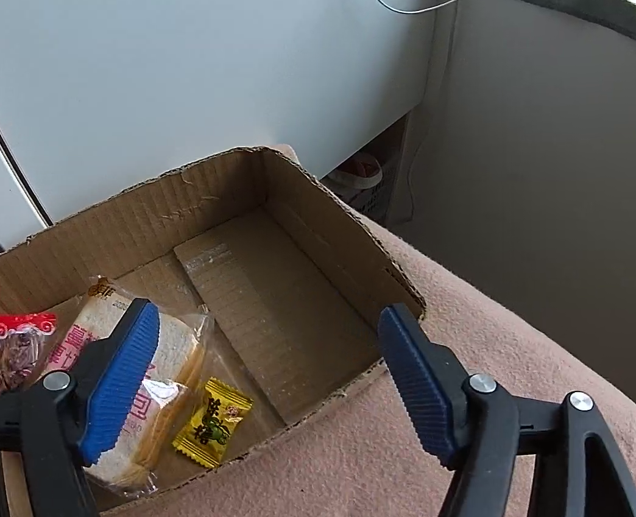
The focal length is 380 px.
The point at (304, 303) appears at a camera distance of 24 cm.
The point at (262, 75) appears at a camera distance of 32 cm.
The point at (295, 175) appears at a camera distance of 23 cm.
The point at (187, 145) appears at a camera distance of 30 cm.
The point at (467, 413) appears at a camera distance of 8 cm.
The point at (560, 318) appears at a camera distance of 69 cm.
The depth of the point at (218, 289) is 24 cm.
